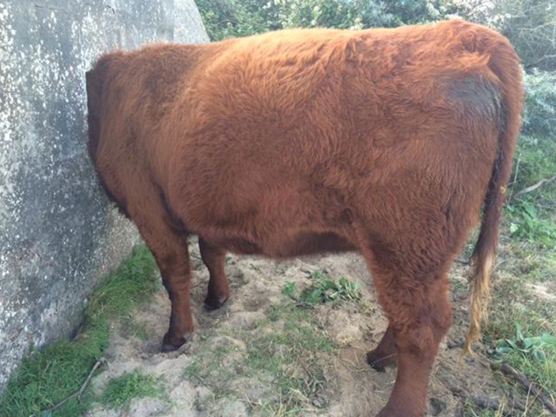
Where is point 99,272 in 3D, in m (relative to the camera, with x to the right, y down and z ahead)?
(-1.33, 0.48, 3.34)

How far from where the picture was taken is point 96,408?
2.48m

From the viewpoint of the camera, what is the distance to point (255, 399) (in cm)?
254

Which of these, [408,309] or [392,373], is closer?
[408,309]

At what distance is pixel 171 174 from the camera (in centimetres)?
265

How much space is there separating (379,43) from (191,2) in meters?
5.26

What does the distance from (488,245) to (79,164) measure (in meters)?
2.55

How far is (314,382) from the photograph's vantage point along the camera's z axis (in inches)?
105

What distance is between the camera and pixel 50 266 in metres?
2.72

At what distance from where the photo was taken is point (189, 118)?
2517 millimetres

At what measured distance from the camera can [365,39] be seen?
216cm

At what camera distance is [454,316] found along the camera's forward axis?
3.36 m

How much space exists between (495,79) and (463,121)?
23cm

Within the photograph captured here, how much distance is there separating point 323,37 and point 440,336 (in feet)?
5.34

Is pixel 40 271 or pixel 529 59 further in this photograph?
pixel 529 59

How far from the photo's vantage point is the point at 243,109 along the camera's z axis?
2.29 m

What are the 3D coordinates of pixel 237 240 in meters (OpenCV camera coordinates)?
(-0.24, 0.19, 2.63)

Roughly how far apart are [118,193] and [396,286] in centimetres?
191

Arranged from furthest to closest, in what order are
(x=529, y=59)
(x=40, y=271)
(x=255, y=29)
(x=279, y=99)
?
(x=255, y=29) → (x=529, y=59) → (x=40, y=271) → (x=279, y=99)

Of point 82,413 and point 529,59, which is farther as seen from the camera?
point 529,59

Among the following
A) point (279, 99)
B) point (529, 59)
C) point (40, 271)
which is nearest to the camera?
point (279, 99)

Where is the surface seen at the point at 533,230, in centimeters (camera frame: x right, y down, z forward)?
(256, 22, 452)

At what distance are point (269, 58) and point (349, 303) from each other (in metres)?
1.95
